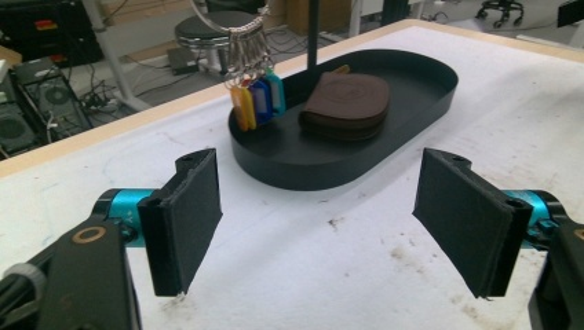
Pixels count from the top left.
> Judging by the image, which way, down or up, should the tray at pixel (291,164) go to reach the brown pouch at pixel (343,113)?
up
> In terms of width, is the brown pouch at pixel (343,113) larger than 0.18 meters?
nope
